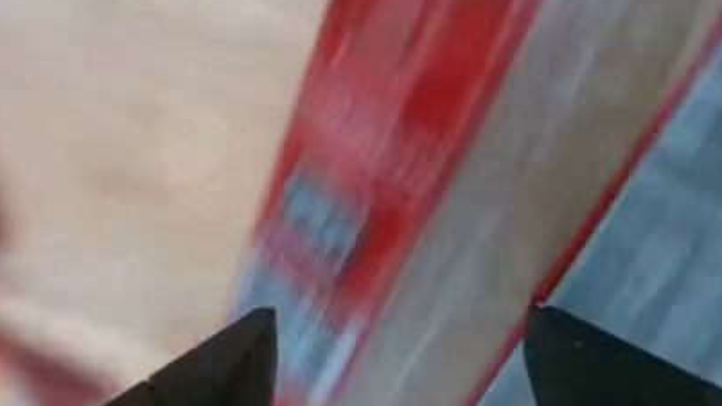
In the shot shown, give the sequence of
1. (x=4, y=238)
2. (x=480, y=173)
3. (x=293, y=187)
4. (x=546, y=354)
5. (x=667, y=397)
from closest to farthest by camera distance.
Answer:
(x=667, y=397) < (x=546, y=354) < (x=480, y=173) < (x=293, y=187) < (x=4, y=238)

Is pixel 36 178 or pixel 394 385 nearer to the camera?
pixel 394 385

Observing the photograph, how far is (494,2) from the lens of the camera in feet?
0.352

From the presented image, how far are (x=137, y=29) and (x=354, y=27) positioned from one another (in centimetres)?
6.4

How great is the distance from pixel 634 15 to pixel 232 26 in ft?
0.277

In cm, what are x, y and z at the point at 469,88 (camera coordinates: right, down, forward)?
(2.1, -2.2, 11.4)

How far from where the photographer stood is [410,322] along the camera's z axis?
0.444ft

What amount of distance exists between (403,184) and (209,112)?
56 mm

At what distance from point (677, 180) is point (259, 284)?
9.9cm

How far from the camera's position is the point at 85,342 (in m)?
0.209

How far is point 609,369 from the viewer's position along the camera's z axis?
7.8 cm

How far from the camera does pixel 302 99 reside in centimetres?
13.2

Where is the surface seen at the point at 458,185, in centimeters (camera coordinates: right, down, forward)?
(2.0, -0.3, 12.0)

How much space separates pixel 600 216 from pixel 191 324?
0.407 feet

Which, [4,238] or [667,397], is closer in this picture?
[667,397]

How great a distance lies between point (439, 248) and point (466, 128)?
0.027 meters

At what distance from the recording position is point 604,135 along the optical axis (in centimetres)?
10.6

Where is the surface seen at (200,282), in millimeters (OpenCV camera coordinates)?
(-48, 24, 170)

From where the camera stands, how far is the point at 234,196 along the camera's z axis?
0.152 m

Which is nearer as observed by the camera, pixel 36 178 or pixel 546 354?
pixel 546 354

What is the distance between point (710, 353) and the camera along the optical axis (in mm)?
110

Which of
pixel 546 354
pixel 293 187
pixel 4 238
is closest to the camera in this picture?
pixel 546 354

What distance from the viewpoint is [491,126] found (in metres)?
0.114
